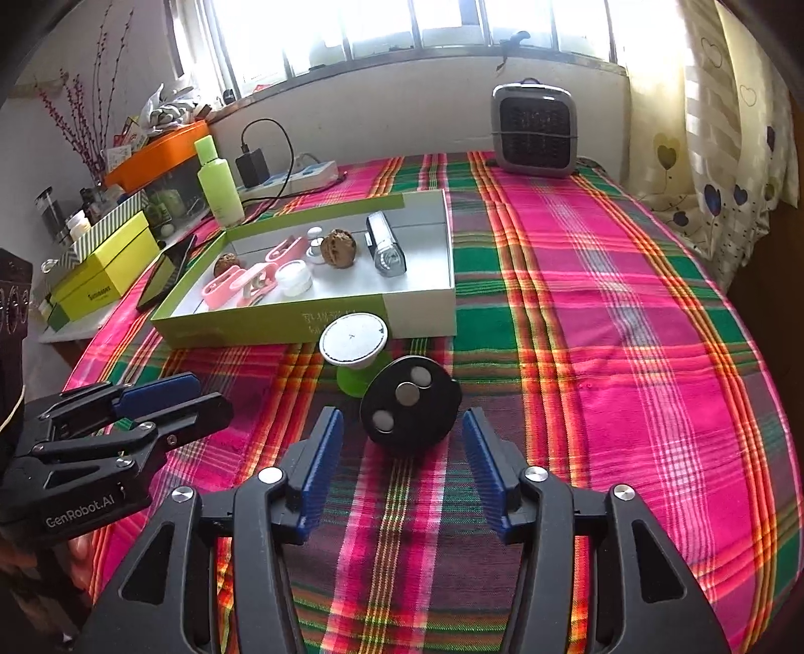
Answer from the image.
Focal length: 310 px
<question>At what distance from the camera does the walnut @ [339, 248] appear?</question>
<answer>23.0 cm or so.</answer>
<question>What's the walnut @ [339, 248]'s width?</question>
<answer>Probably around 2.8 cm.</answer>
